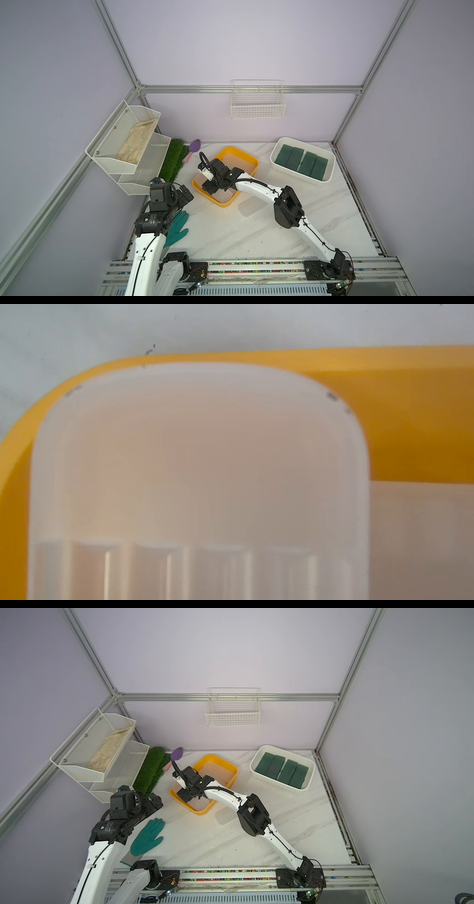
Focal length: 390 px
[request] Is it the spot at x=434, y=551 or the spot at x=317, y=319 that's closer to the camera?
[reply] The spot at x=434, y=551
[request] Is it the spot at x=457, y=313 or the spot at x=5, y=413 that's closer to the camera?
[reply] The spot at x=5, y=413
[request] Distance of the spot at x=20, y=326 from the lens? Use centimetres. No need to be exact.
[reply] 20 centimeters
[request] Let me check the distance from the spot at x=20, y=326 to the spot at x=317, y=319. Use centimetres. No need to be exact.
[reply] 16 centimeters
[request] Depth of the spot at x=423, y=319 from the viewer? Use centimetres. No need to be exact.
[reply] 22 centimeters
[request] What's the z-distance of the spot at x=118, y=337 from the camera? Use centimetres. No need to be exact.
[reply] 20 centimeters
